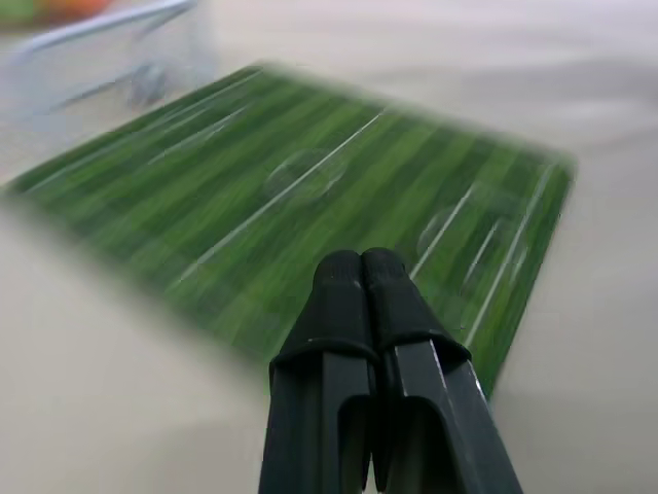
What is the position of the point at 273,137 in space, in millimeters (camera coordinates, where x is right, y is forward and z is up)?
(-33, 243, 67)

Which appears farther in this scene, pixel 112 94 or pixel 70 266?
pixel 112 94

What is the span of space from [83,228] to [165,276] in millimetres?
54

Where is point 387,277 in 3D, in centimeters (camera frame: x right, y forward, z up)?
(1.1, 7.9, -0.6)

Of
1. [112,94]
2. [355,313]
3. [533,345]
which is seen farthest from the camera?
[112,94]

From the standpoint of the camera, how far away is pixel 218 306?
15.1cm

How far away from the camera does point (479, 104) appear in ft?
0.88

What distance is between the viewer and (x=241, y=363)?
134 mm

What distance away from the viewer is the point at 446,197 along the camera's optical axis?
20.6 centimetres

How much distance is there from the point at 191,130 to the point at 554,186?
0.21 m

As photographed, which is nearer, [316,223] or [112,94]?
[316,223]

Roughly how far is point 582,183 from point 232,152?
0.19 meters

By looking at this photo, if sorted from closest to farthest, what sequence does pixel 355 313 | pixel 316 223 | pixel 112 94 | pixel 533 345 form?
1. pixel 355 313
2. pixel 533 345
3. pixel 316 223
4. pixel 112 94

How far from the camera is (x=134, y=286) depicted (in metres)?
0.16

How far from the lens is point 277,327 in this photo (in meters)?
0.14

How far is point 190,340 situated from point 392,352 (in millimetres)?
97

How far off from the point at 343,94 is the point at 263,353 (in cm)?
21.1

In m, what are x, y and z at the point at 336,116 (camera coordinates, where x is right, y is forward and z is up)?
(0.005, 0.264, 0.086)

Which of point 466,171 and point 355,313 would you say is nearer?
point 355,313

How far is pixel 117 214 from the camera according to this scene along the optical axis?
18.9cm

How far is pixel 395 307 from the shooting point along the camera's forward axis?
0.231 feet

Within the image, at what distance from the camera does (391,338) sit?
6.5 centimetres

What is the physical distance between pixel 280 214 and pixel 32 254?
10.7cm
